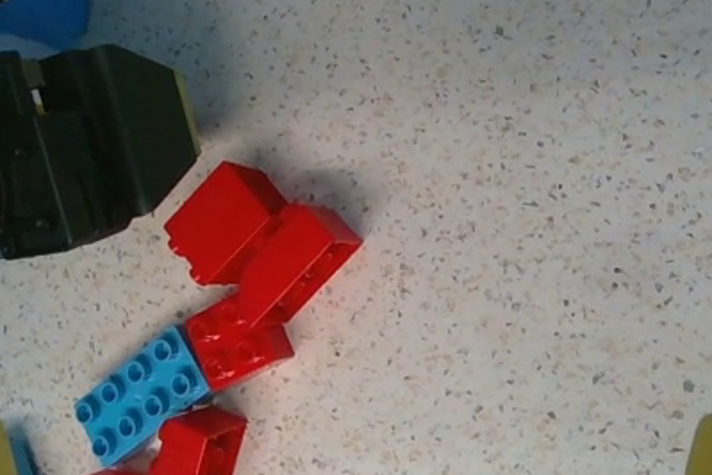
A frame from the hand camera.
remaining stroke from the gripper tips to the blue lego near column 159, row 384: 15.5 cm
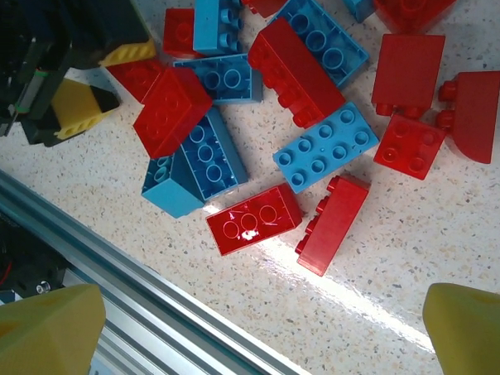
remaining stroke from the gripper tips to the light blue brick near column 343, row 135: 12.9 cm
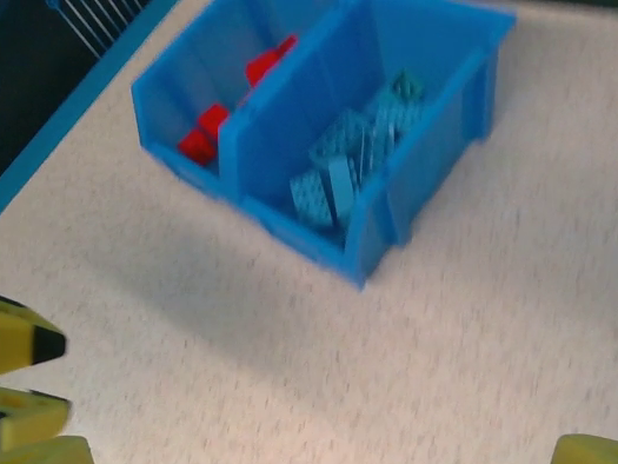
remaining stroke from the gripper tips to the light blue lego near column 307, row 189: 38.9 cm
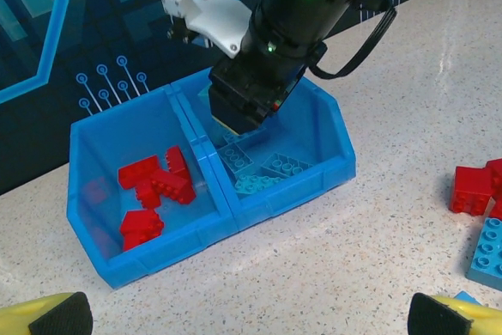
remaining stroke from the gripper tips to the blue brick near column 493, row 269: 16.1 cm
